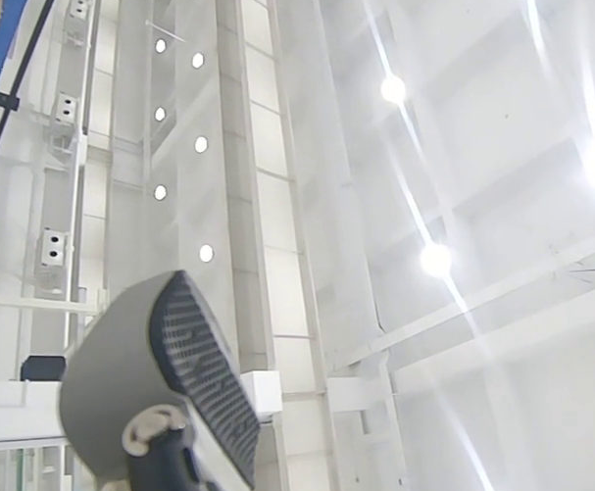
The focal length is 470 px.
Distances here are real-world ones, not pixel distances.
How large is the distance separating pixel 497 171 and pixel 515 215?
0.485 meters

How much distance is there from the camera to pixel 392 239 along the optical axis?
16.946 ft

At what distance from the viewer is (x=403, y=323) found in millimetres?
4929

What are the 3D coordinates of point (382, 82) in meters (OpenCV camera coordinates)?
(0.972, -1.903, 5.540)

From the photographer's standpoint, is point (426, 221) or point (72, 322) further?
point (72, 322)

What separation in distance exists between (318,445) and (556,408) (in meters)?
2.810

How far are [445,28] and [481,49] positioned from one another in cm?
60.0

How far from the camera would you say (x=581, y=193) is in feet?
11.955

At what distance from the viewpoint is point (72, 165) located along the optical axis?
7.247 metres

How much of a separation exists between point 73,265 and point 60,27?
3620 millimetres

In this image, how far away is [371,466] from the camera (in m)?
4.971

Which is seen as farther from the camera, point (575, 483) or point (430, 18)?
point (430, 18)

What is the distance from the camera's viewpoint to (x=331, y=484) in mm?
5250

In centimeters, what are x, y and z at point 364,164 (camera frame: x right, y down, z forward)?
(77.4, -96.5, 561.4)

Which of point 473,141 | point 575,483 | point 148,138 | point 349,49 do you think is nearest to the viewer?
point 575,483

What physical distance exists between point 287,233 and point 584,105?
143.55 inches

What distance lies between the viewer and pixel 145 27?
8.955 meters

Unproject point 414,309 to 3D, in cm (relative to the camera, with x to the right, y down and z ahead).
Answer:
(120.7, 66.9, 484.3)

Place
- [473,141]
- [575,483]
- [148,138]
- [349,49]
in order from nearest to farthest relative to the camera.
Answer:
[575,483], [473,141], [349,49], [148,138]

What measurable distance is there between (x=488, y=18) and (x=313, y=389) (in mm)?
4470

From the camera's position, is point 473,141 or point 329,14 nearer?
point 473,141

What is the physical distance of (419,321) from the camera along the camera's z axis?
471.6cm

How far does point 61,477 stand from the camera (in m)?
6.001
